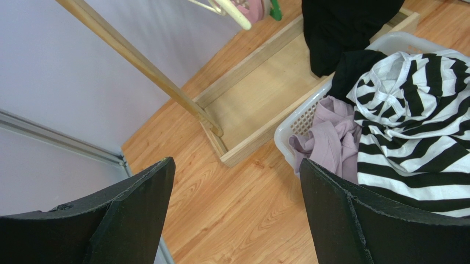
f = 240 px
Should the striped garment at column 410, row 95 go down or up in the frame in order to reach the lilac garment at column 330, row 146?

down

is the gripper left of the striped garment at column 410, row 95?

Yes

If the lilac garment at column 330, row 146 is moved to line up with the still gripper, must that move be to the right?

No

